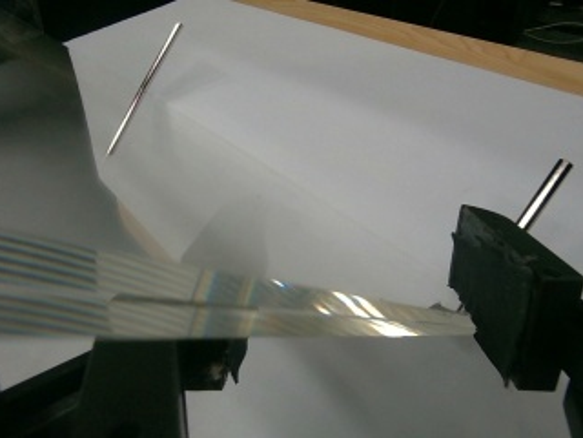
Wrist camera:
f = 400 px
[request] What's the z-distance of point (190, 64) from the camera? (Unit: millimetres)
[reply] About 394 mm from the camera.
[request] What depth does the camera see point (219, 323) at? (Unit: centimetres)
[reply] Close to 7.6 cm.
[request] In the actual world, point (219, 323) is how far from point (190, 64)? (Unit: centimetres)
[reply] I get 37.1 cm.
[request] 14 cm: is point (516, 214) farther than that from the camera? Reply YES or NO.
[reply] YES
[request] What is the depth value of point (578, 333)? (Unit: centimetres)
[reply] Around 6.6 cm.
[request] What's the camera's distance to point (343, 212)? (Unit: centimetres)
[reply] Maybe 21.7 cm.
